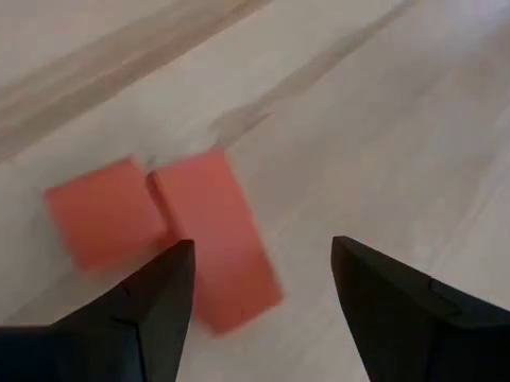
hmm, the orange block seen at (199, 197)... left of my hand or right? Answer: The orange block seen at (199, 197)? left.
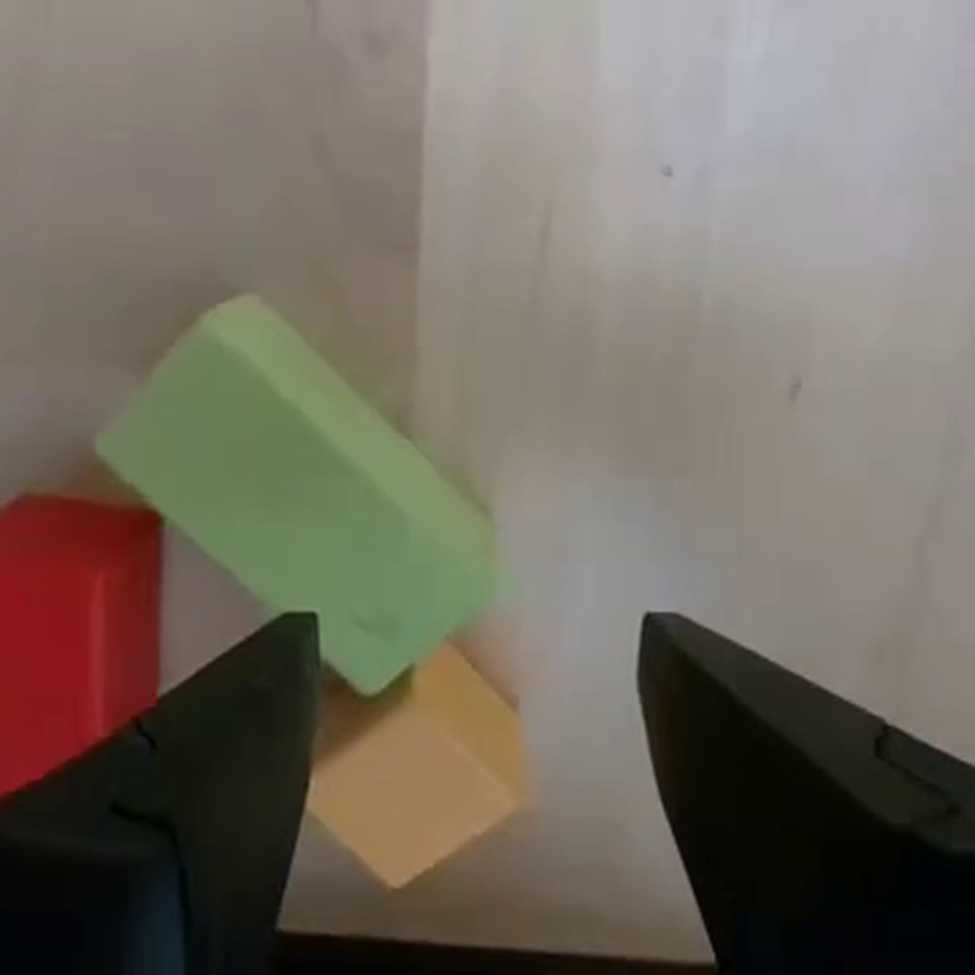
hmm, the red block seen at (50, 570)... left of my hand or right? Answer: The red block seen at (50, 570)? left.
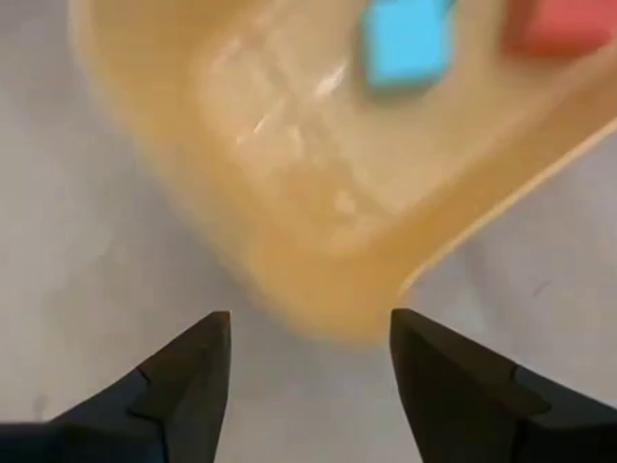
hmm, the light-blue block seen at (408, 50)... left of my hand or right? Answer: The light-blue block seen at (408, 50)? right.
